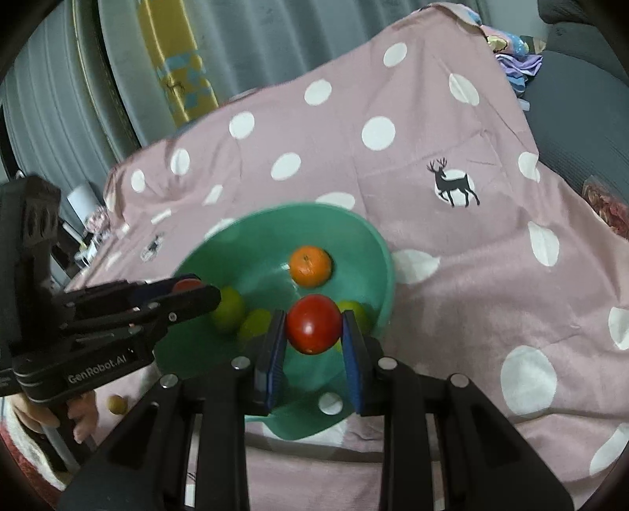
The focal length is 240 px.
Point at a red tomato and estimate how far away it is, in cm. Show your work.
Location: (312, 324)
Edges: (314, 295), (314, 355)
Apparent size = 355 − 295 = 60 px
Physical size ≈ 2.9 cm
Depth = focal length × physical size / apparent size = 240 × 2.9 / 60 = 11.6 cm
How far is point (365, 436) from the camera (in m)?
0.134
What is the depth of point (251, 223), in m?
0.252
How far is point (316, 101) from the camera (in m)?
0.448
